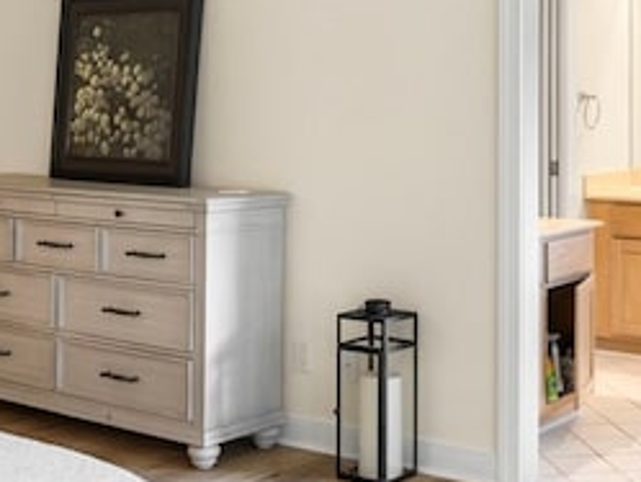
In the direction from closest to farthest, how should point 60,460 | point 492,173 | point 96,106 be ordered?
point 60,460 → point 492,173 → point 96,106

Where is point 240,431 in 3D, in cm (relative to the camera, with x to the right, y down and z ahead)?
(-29, 69, 471)

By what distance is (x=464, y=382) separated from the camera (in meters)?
4.45

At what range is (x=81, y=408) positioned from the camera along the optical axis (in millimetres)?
4968

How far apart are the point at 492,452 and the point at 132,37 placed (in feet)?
7.32

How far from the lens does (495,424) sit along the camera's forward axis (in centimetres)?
439

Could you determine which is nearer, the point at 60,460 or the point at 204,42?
the point at 60,460

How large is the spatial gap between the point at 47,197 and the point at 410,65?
61.1 inches

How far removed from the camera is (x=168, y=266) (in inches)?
182

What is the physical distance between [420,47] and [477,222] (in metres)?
0.65

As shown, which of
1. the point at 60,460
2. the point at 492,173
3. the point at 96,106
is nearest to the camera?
the point at 60,460

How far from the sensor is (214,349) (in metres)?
4.59

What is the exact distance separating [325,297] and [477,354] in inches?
26.6

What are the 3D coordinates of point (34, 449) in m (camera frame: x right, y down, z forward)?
(-0.51, 0.37, 2.29)

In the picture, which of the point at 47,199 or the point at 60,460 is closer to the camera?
the point at 60,460

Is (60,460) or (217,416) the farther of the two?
(217,416)

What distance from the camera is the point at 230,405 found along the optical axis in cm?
466

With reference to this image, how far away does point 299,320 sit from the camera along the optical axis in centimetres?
488

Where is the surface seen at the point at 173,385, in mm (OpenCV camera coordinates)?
(-530, 517, 4656)

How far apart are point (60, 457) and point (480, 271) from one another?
2374 mm

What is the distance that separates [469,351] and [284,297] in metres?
0.82

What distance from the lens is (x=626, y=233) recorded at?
644 centimetres

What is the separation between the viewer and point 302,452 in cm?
482
